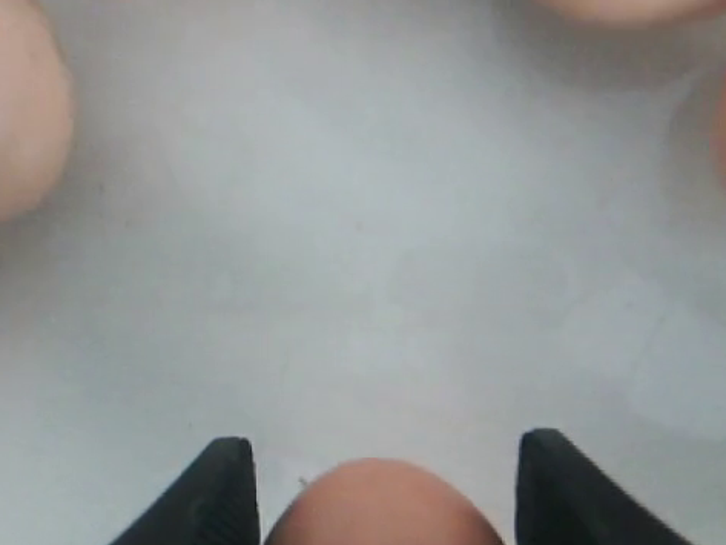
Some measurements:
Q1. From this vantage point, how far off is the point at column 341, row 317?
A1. Somewhere near 17.0 centimeters.

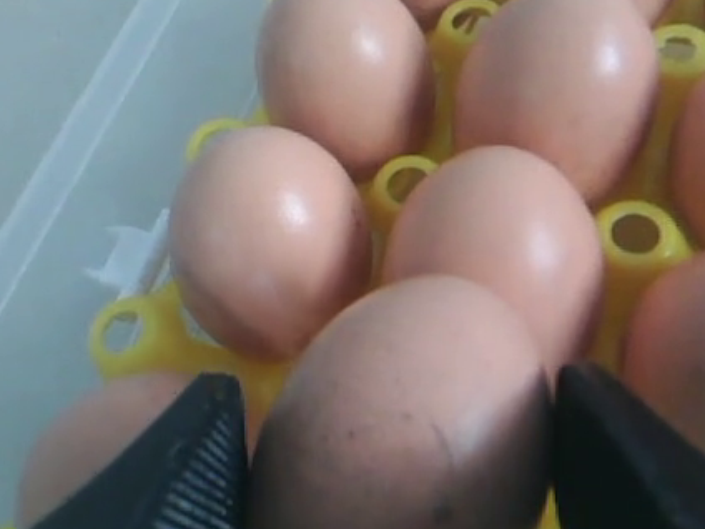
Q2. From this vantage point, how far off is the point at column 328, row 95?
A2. Somewhere near 16.4 centimeters.

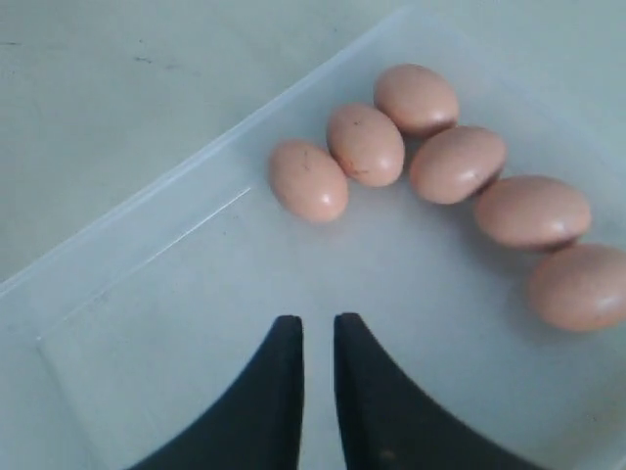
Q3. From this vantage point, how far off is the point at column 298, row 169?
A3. Somewhere near 27.5 centimeters.

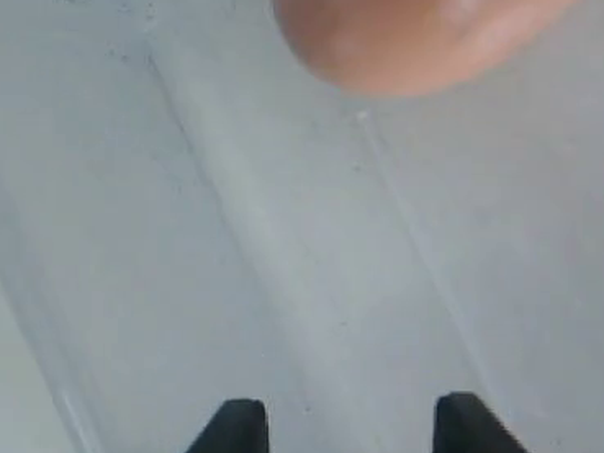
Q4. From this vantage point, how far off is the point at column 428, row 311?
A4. Somewhere near 16.4 centimeters.

